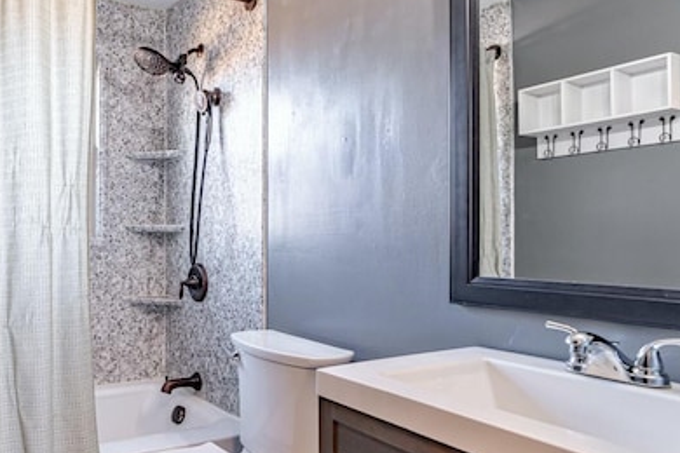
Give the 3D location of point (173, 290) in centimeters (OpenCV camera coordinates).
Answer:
(-87, 33, 289)

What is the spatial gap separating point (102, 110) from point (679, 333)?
260 cm

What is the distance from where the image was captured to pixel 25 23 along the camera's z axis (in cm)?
183

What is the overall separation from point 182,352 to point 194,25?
1618 millimetres

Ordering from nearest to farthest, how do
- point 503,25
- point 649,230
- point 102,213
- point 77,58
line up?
point 649,230 → point 503,25 → point 77,58 → point 102,213

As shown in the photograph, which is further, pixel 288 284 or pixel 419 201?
pixel 288 284

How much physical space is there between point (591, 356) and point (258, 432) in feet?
3.61

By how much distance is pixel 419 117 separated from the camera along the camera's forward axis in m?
1.64

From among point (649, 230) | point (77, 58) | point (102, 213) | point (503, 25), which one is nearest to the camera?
point (649, 230)

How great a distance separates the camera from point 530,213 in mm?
1413

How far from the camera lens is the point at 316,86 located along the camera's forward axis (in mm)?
2023

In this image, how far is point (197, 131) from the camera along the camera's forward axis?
271 cm

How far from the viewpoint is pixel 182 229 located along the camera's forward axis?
2741 millimetres

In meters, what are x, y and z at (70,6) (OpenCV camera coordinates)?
(-0.94, -0.77, 1.93)

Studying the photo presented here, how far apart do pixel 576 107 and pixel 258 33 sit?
4.52 feet

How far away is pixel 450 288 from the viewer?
5.01 feet

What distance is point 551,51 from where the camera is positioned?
1402 millimetres

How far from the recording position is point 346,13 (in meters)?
1.91

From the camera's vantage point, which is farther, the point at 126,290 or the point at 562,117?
the point at 126,290

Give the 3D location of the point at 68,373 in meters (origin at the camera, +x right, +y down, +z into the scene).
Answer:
(-0.94, 0.51, 1.88)

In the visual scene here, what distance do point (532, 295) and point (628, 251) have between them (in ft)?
0.69

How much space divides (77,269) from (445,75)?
4.40 ft

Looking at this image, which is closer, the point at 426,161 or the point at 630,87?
the point at 630,87
